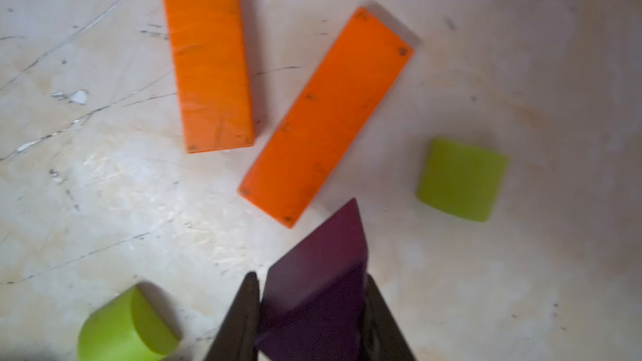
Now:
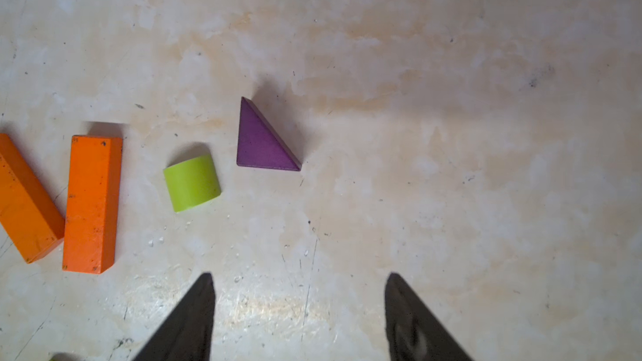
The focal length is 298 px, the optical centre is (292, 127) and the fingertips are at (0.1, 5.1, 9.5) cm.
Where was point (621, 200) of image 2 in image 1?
out of view
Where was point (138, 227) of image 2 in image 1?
[352, 186]
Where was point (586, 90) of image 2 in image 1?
out of view
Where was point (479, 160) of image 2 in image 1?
out of view
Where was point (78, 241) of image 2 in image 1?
[284, 168]
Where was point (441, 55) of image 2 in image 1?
out of view
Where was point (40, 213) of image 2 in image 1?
[246, 91]
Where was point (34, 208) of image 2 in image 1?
[240, 78]
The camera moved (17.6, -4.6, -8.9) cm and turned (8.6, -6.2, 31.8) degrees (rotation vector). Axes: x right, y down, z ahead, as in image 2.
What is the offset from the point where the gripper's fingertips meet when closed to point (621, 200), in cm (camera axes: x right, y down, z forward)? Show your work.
Match in image 1: out of view, so can't triangulate
Depth ≈ 21.5 cm
Right of the camera ≈ 23.8 cm
Down from the camera ≈ 5.0 cm
Offset = (right, down, depth) − fingertips = (23.8, 5.0, 21.5) − (0.1, 5.1, 9.5) = (23.7, -0.1, 12.0) cm
Between the fingers? no
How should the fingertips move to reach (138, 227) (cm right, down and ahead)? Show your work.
Match in image 1: (352, 186)
Lens distortion: small
Without the rotation = (352, 186) rotated by (-8.6, 6.2, -31.8) degrees = (424, 182)
Parallax in x = 424 − 138 = 286 px
Pixels from centre = 424 − 292 = 132 px
Depth = (focal length × move right − pixels from centre × move ahead) / parallax = (298 × 17.6 − 132 × (-8.9)) / 286 = (5244.8 − (-1174.8)) / 286 = 6419.6 / 286 = 22.4 cm
Right of the camera ≈ -11.6 cm
Down from the camera ≈ 7.0 cm
Offset = (right, down, depth) − fingertips = (-11.6, 7.0, 22.4) − (0.1, 5.1, 9.5) = (-11.7, 1.9, 12.9) cm
Between the fingers? no
